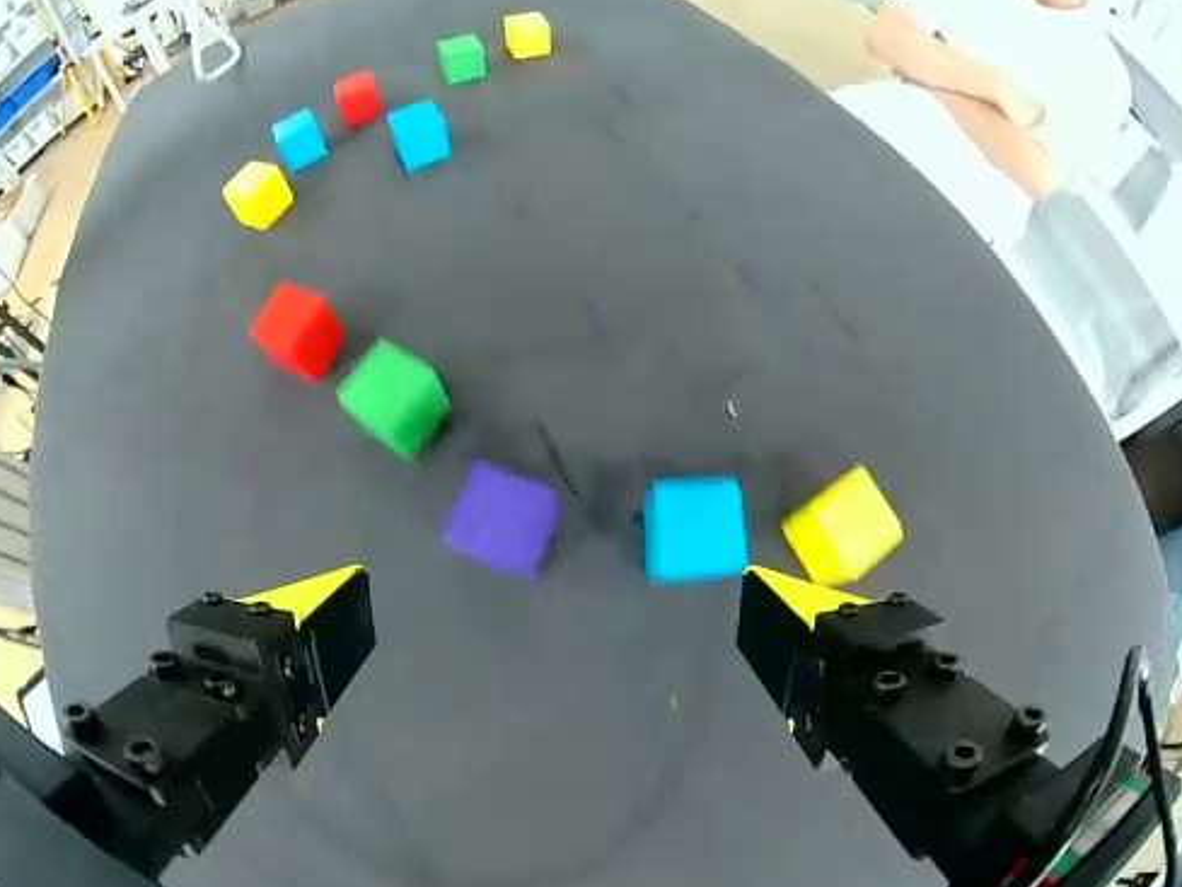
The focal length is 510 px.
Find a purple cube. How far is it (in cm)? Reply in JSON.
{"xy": [501, 520], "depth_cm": 16.1}
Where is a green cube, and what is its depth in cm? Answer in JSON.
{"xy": [395, 395], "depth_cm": 18.3}
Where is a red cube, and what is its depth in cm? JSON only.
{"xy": [298, 329], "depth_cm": 19.8}
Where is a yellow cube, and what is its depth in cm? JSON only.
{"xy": [844, 528], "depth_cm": 15.9}
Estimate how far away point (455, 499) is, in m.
0.197
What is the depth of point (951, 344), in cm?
22.9
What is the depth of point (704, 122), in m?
0.309
